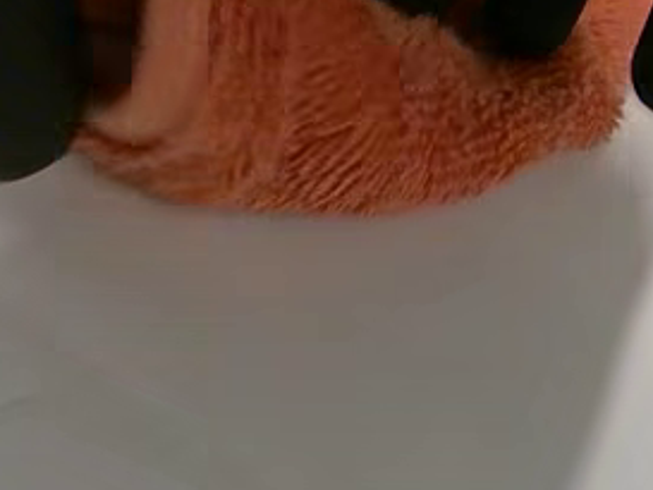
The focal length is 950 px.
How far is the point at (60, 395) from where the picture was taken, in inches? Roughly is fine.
4 in

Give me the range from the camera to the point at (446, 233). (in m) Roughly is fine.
0.14 m

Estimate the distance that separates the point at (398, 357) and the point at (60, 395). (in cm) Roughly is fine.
4 cm

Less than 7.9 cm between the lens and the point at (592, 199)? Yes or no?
no

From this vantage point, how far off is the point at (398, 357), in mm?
117 mm

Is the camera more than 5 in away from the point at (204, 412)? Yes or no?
no

